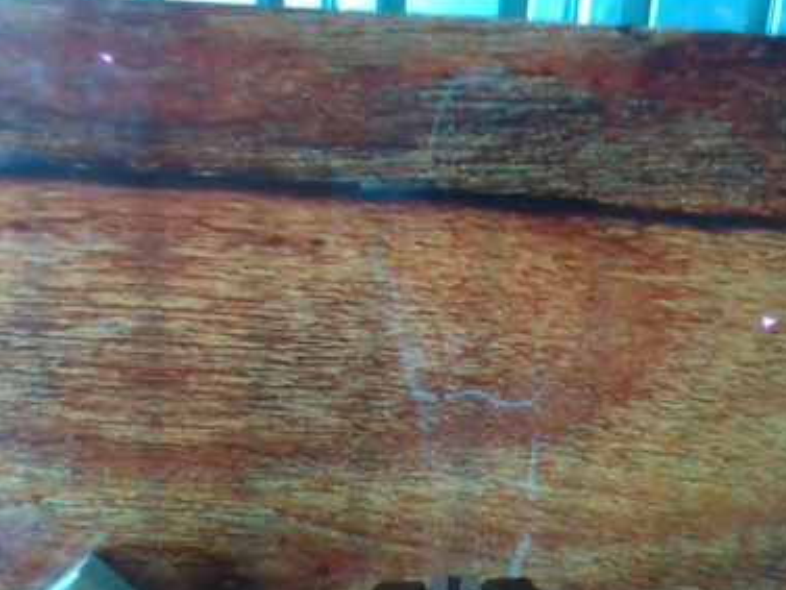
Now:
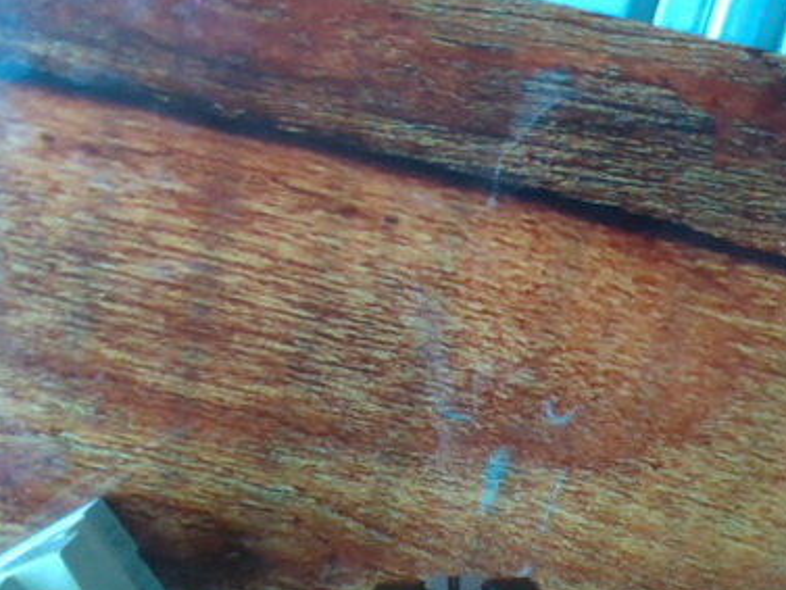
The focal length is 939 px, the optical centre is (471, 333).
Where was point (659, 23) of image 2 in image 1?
[532, 18]
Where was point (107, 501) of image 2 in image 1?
[99, 555]
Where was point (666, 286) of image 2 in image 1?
[583, 258]
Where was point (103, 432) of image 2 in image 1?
[83, 491]
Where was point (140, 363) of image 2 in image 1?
[105, 420]
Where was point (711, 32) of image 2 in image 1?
[582, 17]
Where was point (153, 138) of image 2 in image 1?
[76, 205]
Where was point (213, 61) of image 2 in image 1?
[120, 123]
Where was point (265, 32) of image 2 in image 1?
[164, 87]
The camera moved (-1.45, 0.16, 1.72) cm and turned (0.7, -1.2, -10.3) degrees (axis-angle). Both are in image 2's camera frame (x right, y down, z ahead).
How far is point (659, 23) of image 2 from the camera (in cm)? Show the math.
In image 1: (532, 18)
Lens distortion: small
With the camera's turn undone = (532, 18) rotated by (-0.7, 1.2, 10.3) degrees = (606, 48)
Shift in x = 606 - 659 = -53 px
Pixels from centre = 606 - 471 = 135 px
Depth = (focal length · move right - pixels from centre · move ahead) / shift = (939 · (-1.45) - 135 · 1.72) / (-53) = (-1361.55 - 232.2) / (-53) = -1593.75 / (-53) = 30.1 cm
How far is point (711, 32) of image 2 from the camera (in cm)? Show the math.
In image 1: (582, 17)
Lens distortion: small
With the camera's turn undone = (582, 17) rotated by (-0.7, 1.2, 10.3) degrees = (655, 55)
Shift in x = 655 - 711 = -56 px
Pixels from centre = 655 - 471 = 184 px
Depth = (focal length · move right - pixels from centre · move ahead) / shift = (939 · (-1.45) - 184 · 1.72) / (-56) = (-1361.55 - 316.48) / (-56) = -1678.03 / (-56) = 30.0 cm
